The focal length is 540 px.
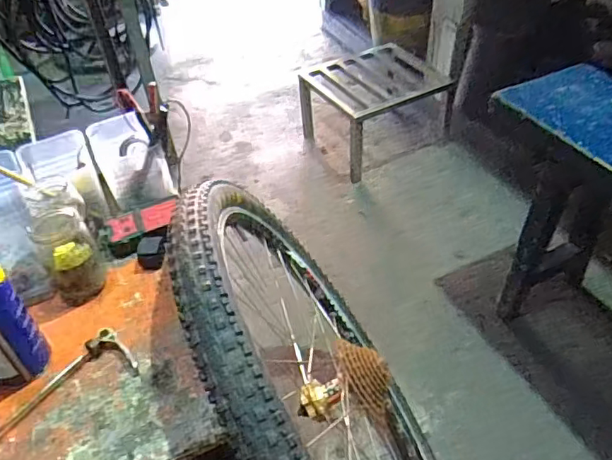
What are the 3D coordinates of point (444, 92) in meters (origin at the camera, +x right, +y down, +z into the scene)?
(0.413, -0.409, 1.614)

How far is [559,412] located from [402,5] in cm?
125.6

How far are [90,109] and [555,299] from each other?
146.2 cm

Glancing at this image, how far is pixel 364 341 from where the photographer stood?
100.4 cm

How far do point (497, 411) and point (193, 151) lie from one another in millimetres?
1186

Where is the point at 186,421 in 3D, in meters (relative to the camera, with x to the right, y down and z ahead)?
(-0.117, 0.186, 0.528)

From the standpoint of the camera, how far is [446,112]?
1621mm

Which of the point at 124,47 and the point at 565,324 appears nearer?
the point at 565,324

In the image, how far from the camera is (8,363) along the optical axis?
0.556 metres

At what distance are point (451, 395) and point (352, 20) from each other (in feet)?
5.129

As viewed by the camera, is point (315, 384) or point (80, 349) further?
point (315, 384)

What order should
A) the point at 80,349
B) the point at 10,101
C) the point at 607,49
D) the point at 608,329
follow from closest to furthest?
the point at 80,349 < the point at 10,101 < the point at 608,329 < the point at 607,49

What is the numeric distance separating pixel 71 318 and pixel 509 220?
1129 millimetres

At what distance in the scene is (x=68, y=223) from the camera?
1.968 ft

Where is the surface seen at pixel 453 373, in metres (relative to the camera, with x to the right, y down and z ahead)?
(0.292, 0.284, 1.075)

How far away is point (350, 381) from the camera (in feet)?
2.222

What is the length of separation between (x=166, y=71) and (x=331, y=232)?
3.955 ft

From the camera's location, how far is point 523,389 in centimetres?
103.9

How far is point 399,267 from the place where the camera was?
1263 millimetres

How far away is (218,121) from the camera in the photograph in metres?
1.829

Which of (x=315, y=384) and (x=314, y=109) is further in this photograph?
(x=314, y=109)

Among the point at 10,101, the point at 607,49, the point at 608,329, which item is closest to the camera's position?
the point at 10,101

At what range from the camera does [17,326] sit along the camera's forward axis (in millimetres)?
538
